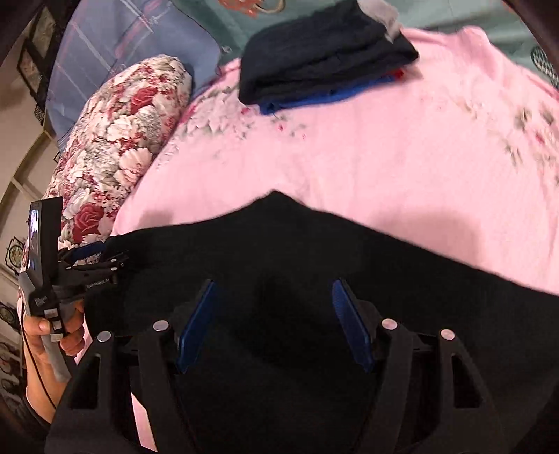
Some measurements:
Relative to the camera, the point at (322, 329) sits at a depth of 4.7 inches.
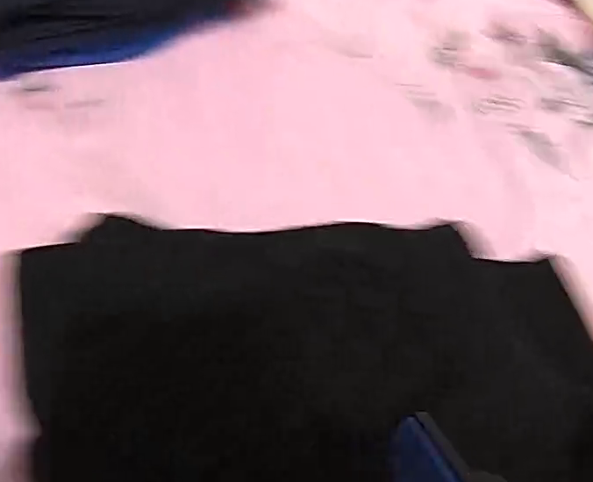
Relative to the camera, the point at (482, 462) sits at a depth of 9.1 inches.
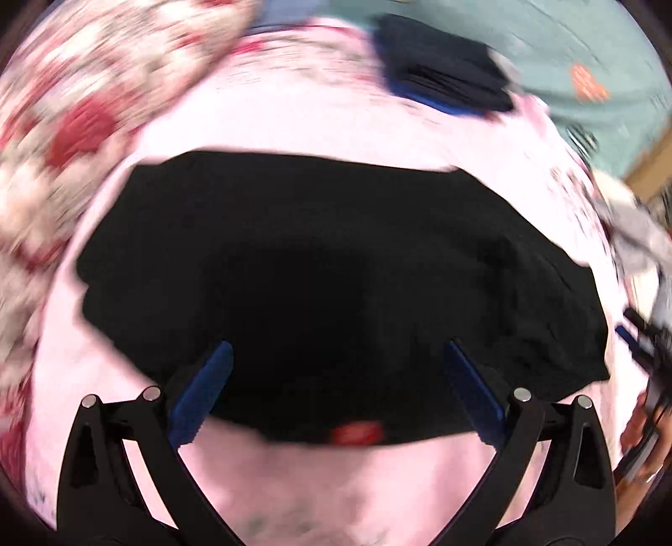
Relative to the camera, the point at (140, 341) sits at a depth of 4.0 inches.
